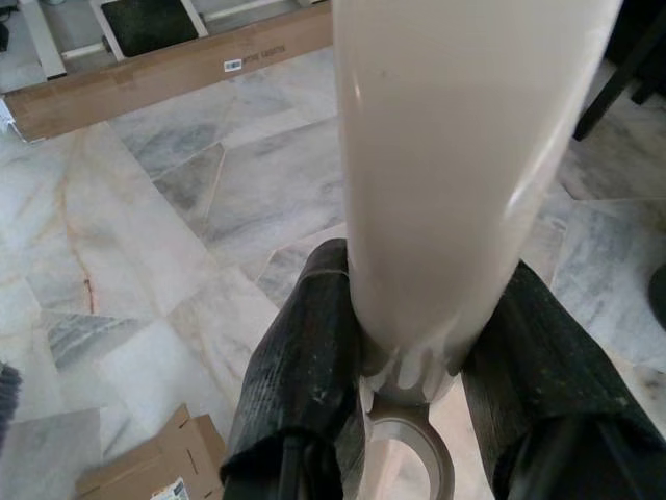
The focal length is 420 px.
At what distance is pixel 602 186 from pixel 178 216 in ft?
3.152

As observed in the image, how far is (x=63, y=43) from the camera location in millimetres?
1108

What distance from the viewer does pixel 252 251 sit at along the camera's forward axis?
865mm

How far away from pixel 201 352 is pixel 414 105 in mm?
775

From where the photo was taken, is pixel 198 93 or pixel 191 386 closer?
pixel 191 386

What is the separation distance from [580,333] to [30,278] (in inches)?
38.96

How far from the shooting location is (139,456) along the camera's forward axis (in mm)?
671

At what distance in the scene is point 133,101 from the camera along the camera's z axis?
1023mm

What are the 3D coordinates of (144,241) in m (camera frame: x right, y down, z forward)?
(-0.393, -0.008, 0.867)

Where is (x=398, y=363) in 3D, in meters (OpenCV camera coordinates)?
(0.010, 0.020, 0.070)

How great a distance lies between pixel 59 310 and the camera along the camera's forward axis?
2.605 ft

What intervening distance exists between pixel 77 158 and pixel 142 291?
1.253ft

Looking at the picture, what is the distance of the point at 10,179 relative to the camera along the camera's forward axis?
923 millimetres

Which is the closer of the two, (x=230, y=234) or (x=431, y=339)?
(x=431, y=339)

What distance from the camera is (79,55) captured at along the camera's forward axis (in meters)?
1.045

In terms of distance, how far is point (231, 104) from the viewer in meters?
1.068

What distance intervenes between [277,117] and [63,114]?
484 mm

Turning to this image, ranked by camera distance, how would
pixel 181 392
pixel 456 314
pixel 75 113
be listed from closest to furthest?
pixel 456 314, pixel 181 392, pixel 75 113

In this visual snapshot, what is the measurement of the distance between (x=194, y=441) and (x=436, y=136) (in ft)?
2.195

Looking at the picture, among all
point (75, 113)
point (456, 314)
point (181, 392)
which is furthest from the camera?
point (75, 113)

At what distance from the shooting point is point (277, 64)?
115.5 centimetres

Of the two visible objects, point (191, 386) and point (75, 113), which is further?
point (75, 113)

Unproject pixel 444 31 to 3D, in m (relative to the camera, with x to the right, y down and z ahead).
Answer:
(0.016, -0.031, 0.062)
